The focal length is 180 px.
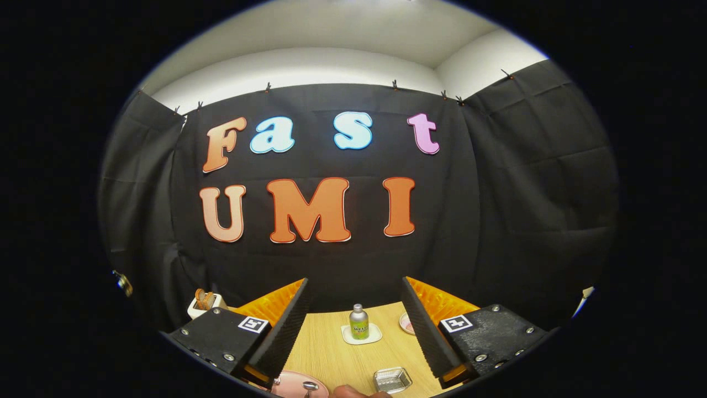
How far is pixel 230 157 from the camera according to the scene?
26.29 inches

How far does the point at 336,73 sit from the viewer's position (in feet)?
3.005

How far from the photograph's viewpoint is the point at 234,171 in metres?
0.673

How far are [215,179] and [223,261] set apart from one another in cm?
45.1

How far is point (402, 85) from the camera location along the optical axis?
1.044 m

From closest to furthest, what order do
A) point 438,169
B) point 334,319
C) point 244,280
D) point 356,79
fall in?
1. point 334,319
2. point 244,280
3. point 438,169
4. point 356,79

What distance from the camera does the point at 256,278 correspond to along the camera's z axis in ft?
2.252

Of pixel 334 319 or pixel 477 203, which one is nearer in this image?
pixel 334 319

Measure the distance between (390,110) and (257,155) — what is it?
0.699 metres

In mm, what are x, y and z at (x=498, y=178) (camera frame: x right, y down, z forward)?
(788, -176, 776)

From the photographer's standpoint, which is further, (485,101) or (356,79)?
(356,79)

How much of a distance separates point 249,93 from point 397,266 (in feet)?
4.320

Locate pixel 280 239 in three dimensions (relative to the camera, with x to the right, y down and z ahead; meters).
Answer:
(-0.326, 0.161, 0.707)

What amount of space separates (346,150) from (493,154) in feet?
2.739

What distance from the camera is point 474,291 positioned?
2.771 feet

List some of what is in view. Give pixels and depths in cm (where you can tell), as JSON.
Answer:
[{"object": "wooden table", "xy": [331, 347]}, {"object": "metal spoon", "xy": [310, 385]}, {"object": "small rectangular wire cutlery holder", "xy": [392, 380]}, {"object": "pink plate", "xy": [287, 384]}, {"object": "white coaster", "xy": [373, 335], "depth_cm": 46.8}, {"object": "small pink dish", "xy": [407, 324]}]

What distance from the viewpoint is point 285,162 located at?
71.3cm

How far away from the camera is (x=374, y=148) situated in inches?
30.73
